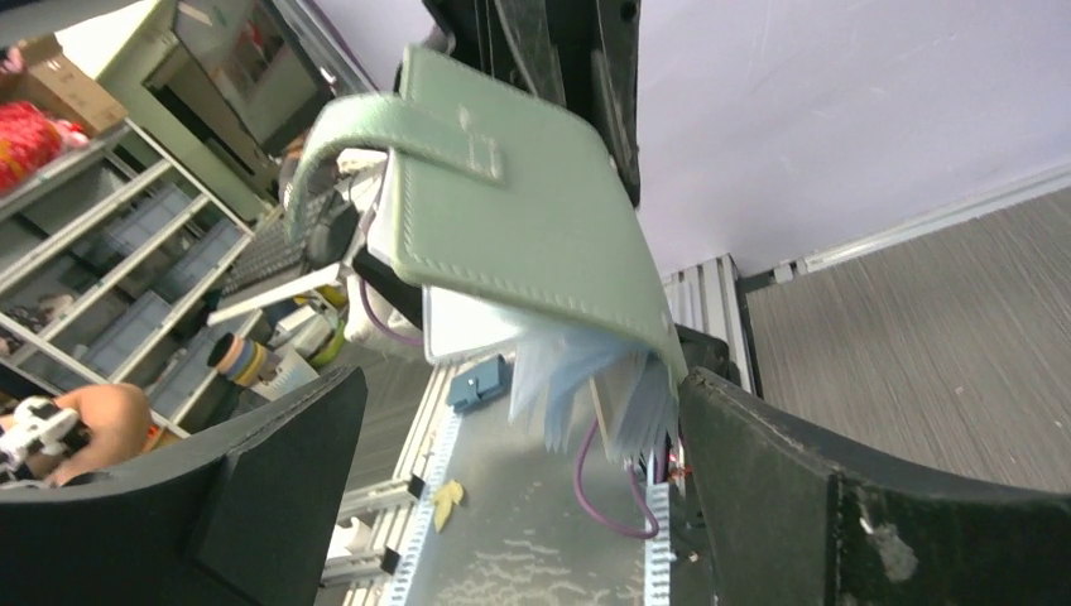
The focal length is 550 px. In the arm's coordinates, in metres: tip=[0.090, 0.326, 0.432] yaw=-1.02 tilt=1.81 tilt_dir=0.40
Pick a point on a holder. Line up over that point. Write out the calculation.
Holder: at (531, 215)
Going straight down, the gripper lands: below the image
Error right in the image: about 0.026 m
Error up in the image: about 0.010 m
Image right, in the arm's axes = (cos(yaw), sin(yaw)) = (cos(-1.02), sin(-1.02)) = (0.523, -0.852)
Image up, in the arm's axes = (-sin(yaw), cos(yaw)) = (0.852, 0.523)
Move = error right * image right + error up * image up = 0.026 * (0.523, -0.852) + 0.010 * (0.852, 0.523) = (0.022, -0.017) m
New position = tip + move = (0.090, 0.326) + (0.022, -0.017) = (0.112, 0.309) m
Distance to move = sqrt(0.022^2 + (-0.017)^2) = 0.028 m
Lined up to begin with (within 0.02 m)? 0.028 >= 0.02, so no
